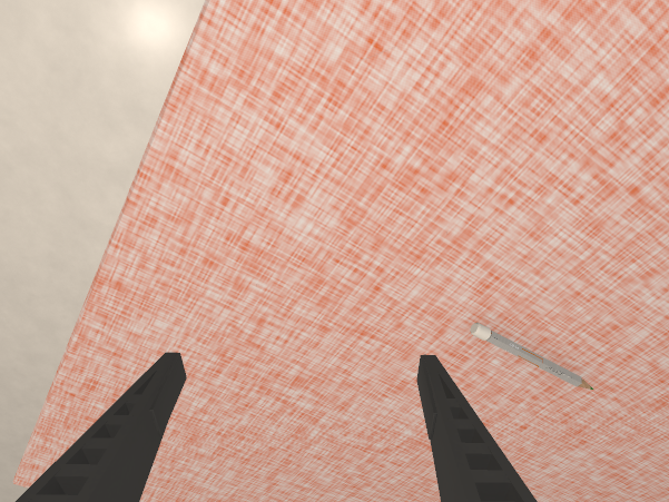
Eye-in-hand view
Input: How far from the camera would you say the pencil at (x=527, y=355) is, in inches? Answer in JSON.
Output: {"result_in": 9}
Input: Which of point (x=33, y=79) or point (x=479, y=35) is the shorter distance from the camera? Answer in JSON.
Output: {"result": "point (x=479, y=35)"}
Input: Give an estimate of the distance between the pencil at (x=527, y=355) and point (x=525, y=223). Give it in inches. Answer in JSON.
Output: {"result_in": 3}
